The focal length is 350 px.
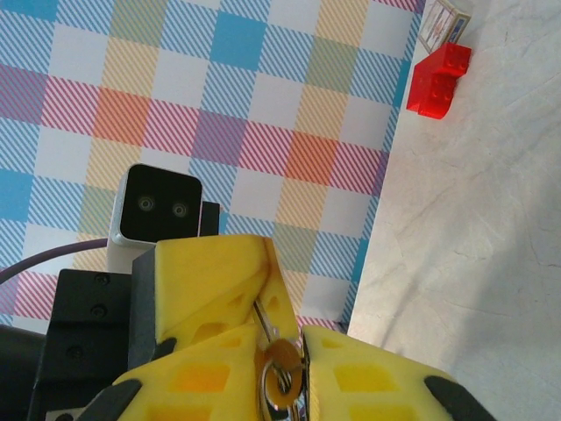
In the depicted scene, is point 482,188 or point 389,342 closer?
point 482,188

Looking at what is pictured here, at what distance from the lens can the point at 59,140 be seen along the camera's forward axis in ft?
1.996

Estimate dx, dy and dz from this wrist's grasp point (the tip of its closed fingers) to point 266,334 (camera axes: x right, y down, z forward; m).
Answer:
(-0.004, 0.000, 0.006)

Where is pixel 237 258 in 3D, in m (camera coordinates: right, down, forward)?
(-0.012, 0.014, 0.104)

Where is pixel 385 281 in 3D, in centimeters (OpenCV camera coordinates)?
(16.3, 10.3, 51.3)

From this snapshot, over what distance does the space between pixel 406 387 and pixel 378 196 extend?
2.078 feet

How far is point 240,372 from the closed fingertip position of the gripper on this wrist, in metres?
0.028

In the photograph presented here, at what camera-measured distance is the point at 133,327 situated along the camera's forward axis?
124mm

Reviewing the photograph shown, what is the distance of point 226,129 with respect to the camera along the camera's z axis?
62.8 centimetres

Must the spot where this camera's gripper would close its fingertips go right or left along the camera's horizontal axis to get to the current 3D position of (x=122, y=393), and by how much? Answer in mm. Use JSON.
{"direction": "left", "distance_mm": 29}

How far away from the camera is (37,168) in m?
0.611

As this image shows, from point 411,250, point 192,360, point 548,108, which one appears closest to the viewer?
point 192,360

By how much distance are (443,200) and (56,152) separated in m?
0.633

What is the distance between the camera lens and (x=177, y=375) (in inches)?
2.70

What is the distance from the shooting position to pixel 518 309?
10.98 inches

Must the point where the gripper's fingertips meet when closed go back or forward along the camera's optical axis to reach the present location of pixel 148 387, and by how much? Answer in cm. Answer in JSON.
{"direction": "back", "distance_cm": 3.1}

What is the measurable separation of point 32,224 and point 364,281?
1.981ft

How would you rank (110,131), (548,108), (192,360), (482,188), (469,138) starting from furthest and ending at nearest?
(110,131) > (469,138) > (482,188) > (548,108) > (192,360)

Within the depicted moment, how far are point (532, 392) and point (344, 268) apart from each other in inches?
16.88

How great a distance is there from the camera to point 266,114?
24.83 inches

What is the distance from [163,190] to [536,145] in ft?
1.009

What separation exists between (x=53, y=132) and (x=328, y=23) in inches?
20.84

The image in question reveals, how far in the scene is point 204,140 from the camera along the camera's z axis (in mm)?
627

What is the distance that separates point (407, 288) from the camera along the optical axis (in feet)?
1.474

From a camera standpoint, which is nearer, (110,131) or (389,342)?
(389,342)

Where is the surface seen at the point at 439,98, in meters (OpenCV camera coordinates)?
(0.203, -0.141, 0.426)
